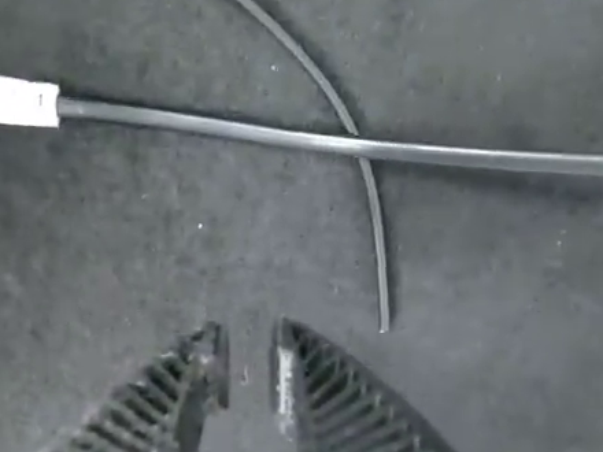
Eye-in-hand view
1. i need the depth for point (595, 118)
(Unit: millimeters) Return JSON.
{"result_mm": 163}
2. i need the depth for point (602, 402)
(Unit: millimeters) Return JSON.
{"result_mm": 191}
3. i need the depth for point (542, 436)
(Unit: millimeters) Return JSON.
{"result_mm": 195}
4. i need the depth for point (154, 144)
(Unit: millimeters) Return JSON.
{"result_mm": 162}
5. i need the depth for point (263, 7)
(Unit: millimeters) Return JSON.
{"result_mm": 152}
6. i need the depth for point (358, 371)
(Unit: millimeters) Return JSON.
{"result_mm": 112}
